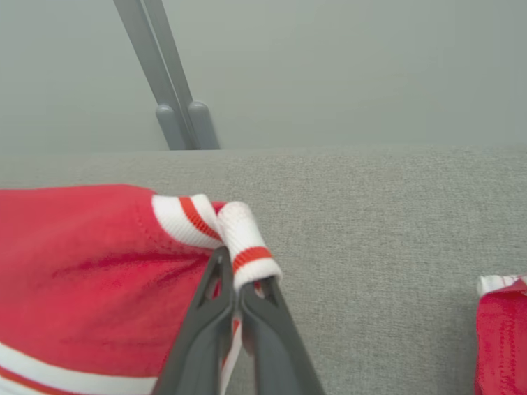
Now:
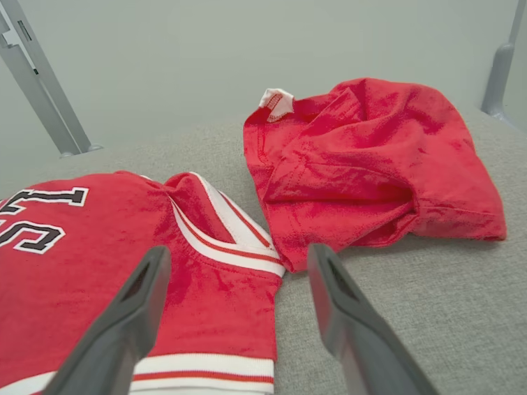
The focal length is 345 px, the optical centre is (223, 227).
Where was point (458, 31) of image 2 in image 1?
out of view
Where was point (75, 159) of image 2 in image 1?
[178, 179]
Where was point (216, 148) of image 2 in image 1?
[388, 243]
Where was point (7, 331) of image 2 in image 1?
out of view
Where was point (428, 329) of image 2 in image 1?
out of view
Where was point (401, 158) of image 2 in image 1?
out of view
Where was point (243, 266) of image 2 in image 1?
out of view
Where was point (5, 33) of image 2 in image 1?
out of view
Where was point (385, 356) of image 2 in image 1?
on the gripper
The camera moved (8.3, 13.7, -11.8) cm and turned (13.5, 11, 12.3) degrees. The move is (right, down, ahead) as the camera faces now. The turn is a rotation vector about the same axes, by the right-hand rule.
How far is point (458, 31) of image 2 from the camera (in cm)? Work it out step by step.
Same point in image 1: out of view, so can't triangulate
Depth ≈ 70.5 cm
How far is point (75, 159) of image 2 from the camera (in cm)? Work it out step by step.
Same point in image 1: (178, 179)
Lens distortion: small
Corrected for the turn = (178, 179) rotated by (-13.5, -11, -12.3) degrees = (108, 279)
Disparity in y = 279 − 159 = 120 px
Pixels from centre = 279 − 227 = 52 px
Depth = (focal length × move down − pixels from centre × move ahead) / disparity = (345 × 13.7 − 52 × (-11.8)) / 120 = (4726.5 − (-613.6)) / 120 = 5340.1 / 120 = 44.5 cm
